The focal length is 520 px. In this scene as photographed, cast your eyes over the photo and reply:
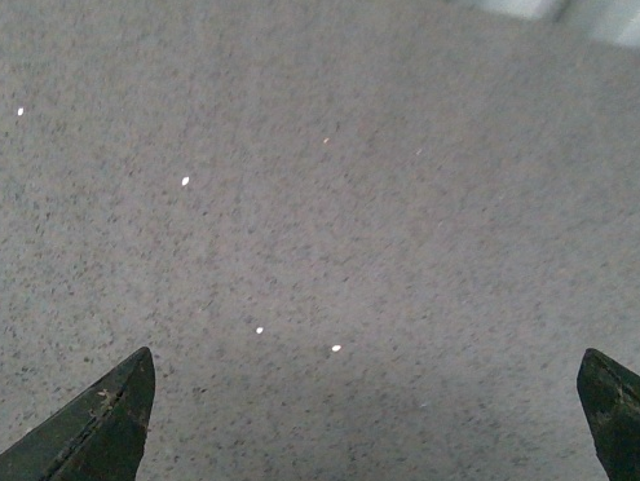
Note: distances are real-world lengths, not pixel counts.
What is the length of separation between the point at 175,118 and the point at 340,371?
0.715ft

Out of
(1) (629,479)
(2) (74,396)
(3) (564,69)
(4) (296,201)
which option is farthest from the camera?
(3) (564,69)

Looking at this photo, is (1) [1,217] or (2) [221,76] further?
(2) [221,76]

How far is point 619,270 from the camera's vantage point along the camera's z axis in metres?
0.368

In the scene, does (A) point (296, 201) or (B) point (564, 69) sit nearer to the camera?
(A) point (296, 201)

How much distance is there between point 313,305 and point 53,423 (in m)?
0.245

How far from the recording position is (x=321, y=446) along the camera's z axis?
0.909ft

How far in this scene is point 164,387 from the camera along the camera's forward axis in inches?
10.99

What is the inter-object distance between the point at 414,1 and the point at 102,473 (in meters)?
0.513

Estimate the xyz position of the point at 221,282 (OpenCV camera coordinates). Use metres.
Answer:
(-0.060, 0.026, 0.315)

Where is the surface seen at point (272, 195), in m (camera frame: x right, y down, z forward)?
(-0.033, -0.031, 0.354)

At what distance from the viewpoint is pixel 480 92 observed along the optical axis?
443mm

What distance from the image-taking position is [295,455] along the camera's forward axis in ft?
0.894

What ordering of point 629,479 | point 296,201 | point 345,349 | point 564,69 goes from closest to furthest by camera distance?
point 629,479 < point 345,349 < point 296,201 < point 564,69

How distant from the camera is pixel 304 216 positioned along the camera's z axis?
1.147ft

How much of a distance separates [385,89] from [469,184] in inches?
4.25

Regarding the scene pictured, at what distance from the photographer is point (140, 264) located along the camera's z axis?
31.3cm

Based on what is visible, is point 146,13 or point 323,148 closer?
point 323,148

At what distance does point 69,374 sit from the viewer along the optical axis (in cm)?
27.5

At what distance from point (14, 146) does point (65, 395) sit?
0.581ft

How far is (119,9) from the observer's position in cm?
42.7

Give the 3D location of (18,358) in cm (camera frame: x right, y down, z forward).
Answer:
(-16.4, 6.4, 27.5)

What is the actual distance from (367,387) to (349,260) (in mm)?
83
